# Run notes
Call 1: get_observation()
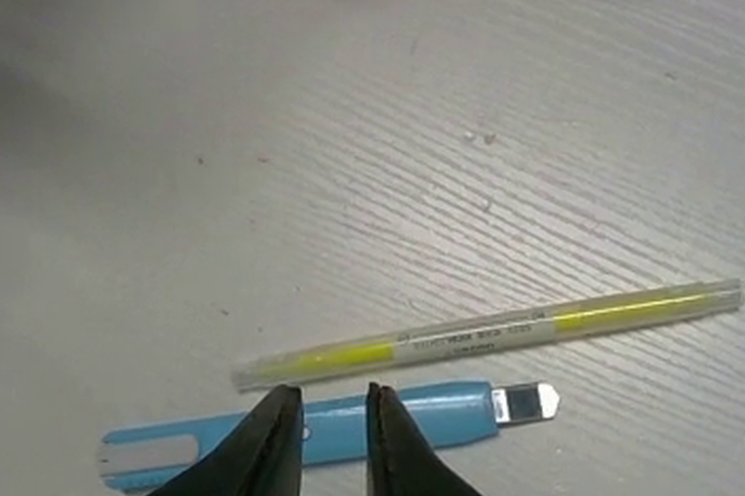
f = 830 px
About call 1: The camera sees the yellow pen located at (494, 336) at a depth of 9.6 inches.
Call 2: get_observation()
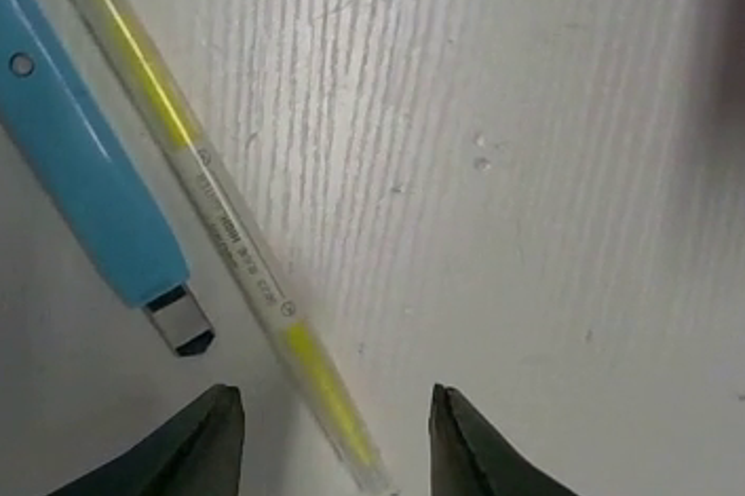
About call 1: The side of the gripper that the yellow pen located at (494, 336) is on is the right.
